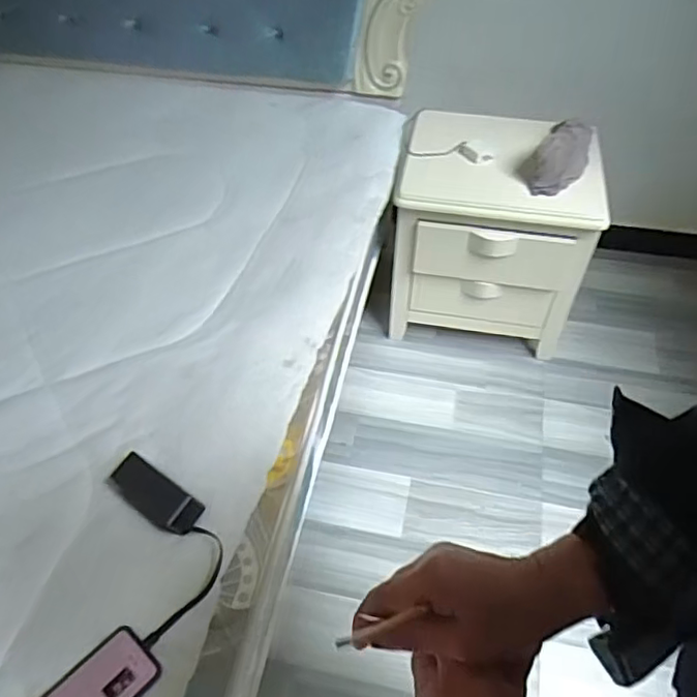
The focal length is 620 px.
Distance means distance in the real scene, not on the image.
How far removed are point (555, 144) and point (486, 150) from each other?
0.492 feet

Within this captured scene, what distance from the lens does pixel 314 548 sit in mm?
1300

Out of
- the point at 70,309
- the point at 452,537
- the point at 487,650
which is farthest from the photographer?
the point at 452,537

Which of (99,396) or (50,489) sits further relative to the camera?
(99,396)

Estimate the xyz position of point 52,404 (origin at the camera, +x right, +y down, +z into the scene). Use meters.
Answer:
(-0.468, 0.089, 0.975)

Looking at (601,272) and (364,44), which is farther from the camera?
(601,272)

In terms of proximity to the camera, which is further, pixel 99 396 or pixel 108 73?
pixel 108 73

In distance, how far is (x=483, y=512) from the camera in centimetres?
137.3

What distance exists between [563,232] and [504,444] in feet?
1.691

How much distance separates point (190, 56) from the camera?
157.5cm

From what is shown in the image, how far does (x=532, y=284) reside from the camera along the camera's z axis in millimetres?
1470

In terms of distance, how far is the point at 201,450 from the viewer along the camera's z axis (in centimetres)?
91.0

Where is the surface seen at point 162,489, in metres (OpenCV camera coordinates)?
(-0.246, 0.187, 0.816)

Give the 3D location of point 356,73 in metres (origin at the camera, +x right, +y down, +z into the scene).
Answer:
(0.019, -0.675, 1.516)

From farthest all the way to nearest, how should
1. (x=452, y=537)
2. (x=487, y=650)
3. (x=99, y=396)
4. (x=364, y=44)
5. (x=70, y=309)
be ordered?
1. (x=364, y=44)
2. (x=452, y=537)
3. (x=70, y=309)
4. (x=99, y=396)
5. (x=487, y=650)

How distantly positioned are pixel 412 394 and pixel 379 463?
0.229 meters

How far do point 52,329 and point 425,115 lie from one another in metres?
1.000

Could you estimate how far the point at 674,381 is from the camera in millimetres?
1657

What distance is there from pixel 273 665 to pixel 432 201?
98.0 centimetres

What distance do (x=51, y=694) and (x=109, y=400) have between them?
1.379 ft

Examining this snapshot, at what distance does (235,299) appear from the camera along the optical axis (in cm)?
109.2

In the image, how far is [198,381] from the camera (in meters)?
0.991

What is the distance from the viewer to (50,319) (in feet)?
3.566
